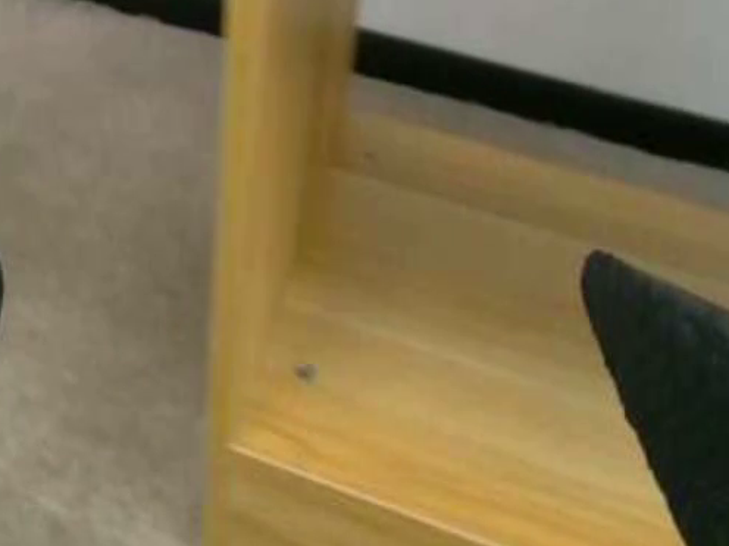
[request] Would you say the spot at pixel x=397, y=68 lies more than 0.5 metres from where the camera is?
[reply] yes
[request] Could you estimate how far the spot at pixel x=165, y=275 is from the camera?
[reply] Roughly 70.7 centimetres from the viewpoint.
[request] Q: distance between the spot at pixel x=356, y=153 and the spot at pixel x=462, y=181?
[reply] Straight line: 10.1 centimetres.
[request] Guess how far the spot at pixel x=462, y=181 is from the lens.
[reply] It's 69.9 centimetres away.
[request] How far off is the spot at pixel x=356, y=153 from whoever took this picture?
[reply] The spot at pixel x=356, y=153 sits about 70.4 centimetres away.
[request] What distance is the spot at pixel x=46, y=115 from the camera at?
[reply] Looks like 86.3 centimetres.
